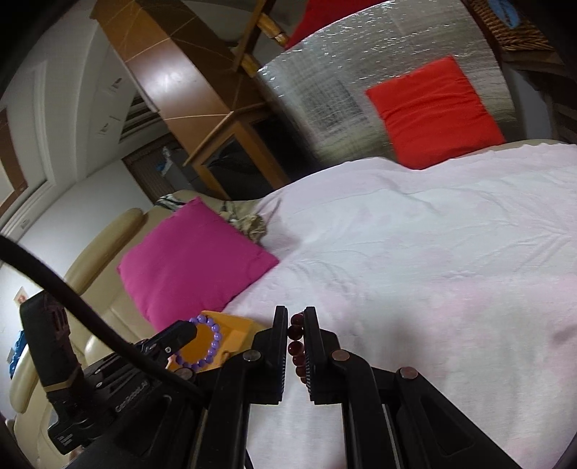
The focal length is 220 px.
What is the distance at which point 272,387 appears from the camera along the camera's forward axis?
0.070 metres

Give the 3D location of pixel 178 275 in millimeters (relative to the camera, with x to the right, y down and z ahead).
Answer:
(-282, 54, 496)

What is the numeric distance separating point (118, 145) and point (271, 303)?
15.130ft

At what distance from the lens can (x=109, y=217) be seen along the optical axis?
116.35 inches

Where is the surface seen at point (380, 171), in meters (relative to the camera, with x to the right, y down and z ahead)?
(0.220, -0.204, 0.492)

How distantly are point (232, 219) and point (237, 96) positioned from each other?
0.584m

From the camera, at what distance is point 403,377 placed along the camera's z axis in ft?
0.210

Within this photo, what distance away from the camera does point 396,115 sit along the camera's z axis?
23.33 inches

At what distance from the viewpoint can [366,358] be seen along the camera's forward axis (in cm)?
22.5

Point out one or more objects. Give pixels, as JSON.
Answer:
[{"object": "red bracelet", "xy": [296, 348]}]

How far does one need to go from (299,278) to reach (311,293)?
6.3 centimetres

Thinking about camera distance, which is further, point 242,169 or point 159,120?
point 159,120

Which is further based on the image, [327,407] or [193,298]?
[193,298]

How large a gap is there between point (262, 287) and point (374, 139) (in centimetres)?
77.0

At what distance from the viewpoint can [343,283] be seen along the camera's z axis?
34.1 cm

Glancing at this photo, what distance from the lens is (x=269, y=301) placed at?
43.1cm

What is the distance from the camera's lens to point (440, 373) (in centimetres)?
15.4

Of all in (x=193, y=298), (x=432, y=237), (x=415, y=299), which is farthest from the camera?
(x=193, y=298)
